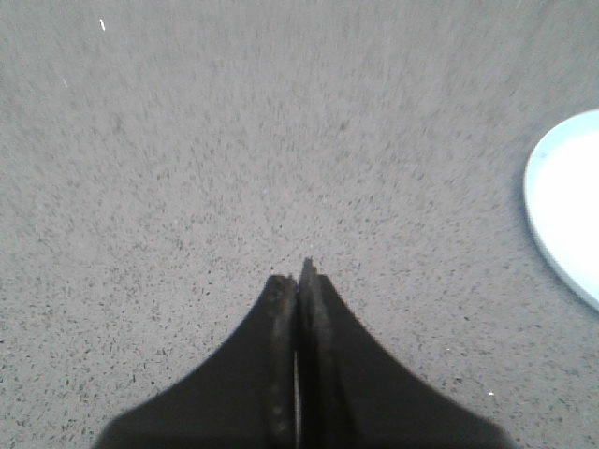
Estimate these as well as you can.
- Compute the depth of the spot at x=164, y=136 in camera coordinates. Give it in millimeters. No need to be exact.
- 371 mm.
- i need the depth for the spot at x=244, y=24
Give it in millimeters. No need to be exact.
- 457 mm.
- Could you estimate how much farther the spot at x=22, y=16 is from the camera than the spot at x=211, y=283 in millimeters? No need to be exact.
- 181 mm.
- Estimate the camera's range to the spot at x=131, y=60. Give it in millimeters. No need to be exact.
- 429 mm.
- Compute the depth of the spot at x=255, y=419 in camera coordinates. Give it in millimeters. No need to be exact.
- 59 mm.
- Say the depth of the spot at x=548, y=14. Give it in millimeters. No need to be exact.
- 454 mm.
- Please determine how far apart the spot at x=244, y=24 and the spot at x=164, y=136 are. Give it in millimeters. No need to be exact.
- 160 mm.
